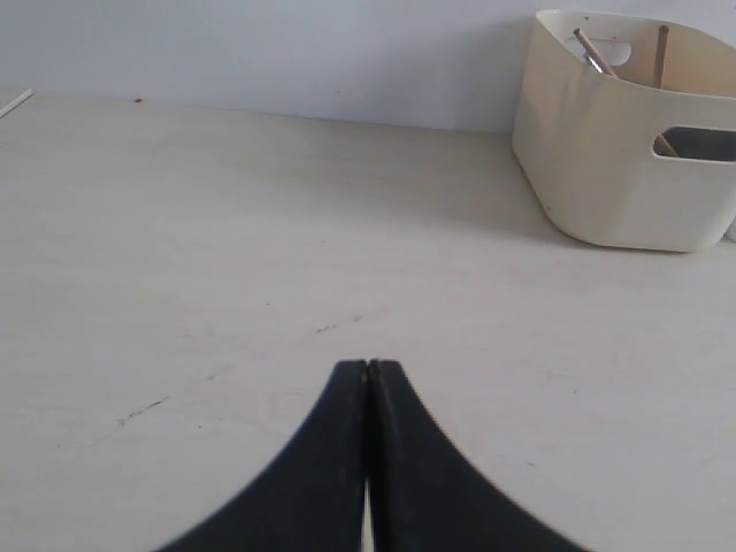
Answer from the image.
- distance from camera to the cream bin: 43 cm
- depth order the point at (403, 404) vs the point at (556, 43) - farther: the point at (556, 43)
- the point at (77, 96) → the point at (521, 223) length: 52 cm
